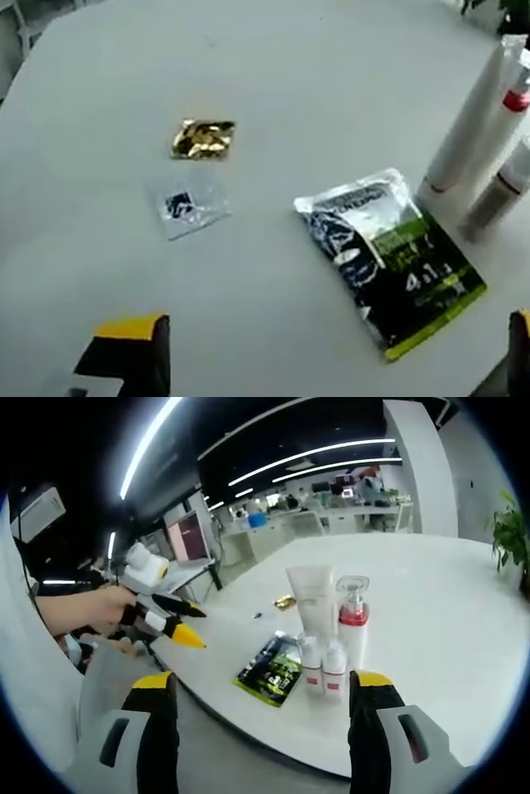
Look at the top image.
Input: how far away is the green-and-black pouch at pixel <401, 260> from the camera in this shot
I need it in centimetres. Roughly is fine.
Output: I'd say 24cm.
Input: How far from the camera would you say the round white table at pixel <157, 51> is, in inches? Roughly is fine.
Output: Roughly 19in from the viewpoint.
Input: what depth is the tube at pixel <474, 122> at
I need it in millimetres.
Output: I'd say 179mm.
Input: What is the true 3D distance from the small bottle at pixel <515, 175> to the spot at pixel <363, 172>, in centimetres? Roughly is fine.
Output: Just about 15cm.
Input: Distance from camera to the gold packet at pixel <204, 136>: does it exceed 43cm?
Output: no
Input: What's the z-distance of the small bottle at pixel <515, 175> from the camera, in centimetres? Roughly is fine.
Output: 17cm from the camera.
